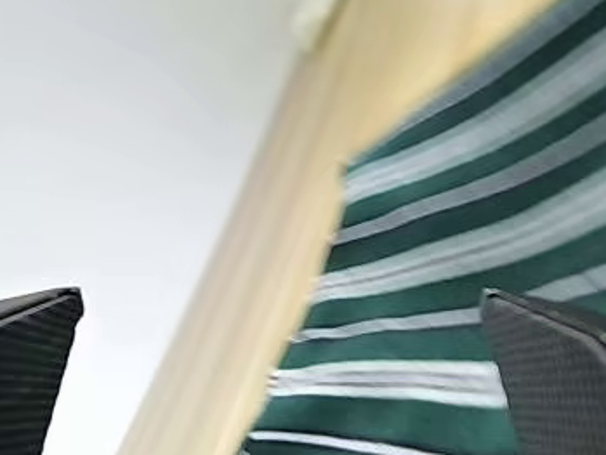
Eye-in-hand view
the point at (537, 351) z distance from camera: 8.1 cm
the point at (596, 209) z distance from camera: 15.1 cm
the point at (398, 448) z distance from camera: 17.8 cm
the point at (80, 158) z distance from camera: 60.0 cm
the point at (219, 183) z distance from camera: 67.3 cm
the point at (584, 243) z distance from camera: 14.9 cm
